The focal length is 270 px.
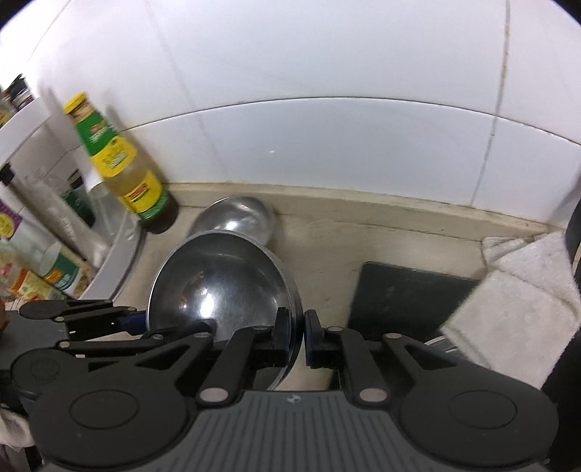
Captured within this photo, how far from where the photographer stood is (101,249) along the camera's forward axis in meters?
0.36

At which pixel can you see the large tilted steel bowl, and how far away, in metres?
(221, 283), 0.173 metres

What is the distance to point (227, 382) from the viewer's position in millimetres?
62

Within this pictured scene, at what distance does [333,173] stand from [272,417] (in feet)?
0.95

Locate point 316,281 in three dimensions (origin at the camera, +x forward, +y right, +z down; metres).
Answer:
(0.309, 0.026, 0.034)

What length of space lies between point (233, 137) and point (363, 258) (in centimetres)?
21.4

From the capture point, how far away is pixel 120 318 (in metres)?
0.17

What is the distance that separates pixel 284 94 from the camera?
0.773 ft

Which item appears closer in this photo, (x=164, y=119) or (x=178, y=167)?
(x=164, y=119)

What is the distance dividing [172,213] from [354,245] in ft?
0.97

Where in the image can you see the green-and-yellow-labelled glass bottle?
[119,163]

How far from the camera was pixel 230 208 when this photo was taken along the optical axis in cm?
32.9

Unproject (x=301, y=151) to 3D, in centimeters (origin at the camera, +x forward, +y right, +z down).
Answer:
(29.3, 0.9, -11.3)

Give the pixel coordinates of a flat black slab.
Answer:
[406,301]

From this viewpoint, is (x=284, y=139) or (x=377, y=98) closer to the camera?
(x=377, y=98)

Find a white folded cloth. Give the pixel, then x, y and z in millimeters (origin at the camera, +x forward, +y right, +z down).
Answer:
(519, 301), at (203, 233, 52)

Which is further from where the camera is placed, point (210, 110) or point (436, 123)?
point (210, 110)

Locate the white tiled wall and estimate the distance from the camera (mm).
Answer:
(326, 145), 275 mm

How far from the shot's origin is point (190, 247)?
0.16m

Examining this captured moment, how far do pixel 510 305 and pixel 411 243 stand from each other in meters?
0.14

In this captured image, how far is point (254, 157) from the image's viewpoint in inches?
12.74

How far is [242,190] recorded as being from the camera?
366 mm
